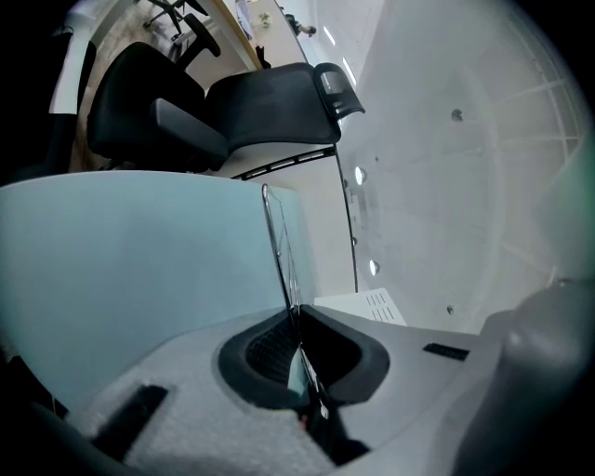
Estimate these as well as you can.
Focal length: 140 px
Input: distance the spot at (358,314) and the spot at (306,149)
Report lengths in cm. A rough figure will do.
Output: 75 centimetres
Input: So which is further, the spot at (337,263) or the spot at (239,218)?
Output: The spot at (337,263)
Input: distance camera the spot at (335,124)
Report lengths in cm. A rough figure will do.
Output: 49 centimetres
Input: Estimate depth: the spot at (241,230). Report lengths in cm. A rough figure will do.
Output: 17 centimetres
Input: farther from camera: the spot at (306,149) than the spot at (358,314)?
Output: Yes
Input: Estimate depth: the spot at (330,201). Report lengths in cm. A rough figure will do.
Output: 71 centimetres
Input: Using depth, how far is the spot at (330,201) from the spot at (337,263)? Report lengths in cm. A rough figure will do.
Output: 36 centimetres
